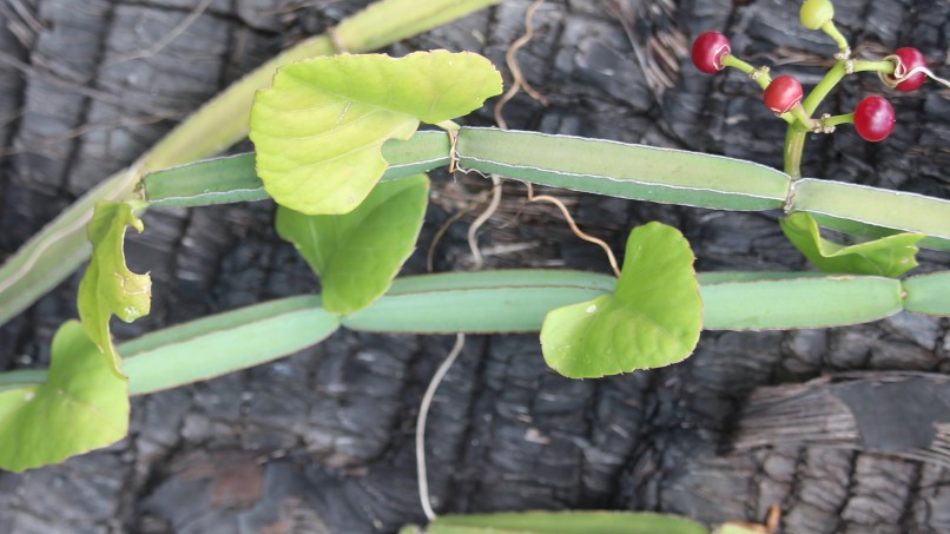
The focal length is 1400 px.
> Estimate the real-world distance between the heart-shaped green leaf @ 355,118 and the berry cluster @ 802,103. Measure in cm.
11.6
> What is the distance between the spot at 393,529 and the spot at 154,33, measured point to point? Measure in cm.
18.3
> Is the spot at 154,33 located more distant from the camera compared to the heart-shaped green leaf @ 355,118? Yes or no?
Yes
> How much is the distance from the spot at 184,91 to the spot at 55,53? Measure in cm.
4.7
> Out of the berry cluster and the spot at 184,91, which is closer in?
berry cluster
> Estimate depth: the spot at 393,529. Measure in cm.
45.4
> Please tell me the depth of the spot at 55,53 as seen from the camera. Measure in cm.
47.6
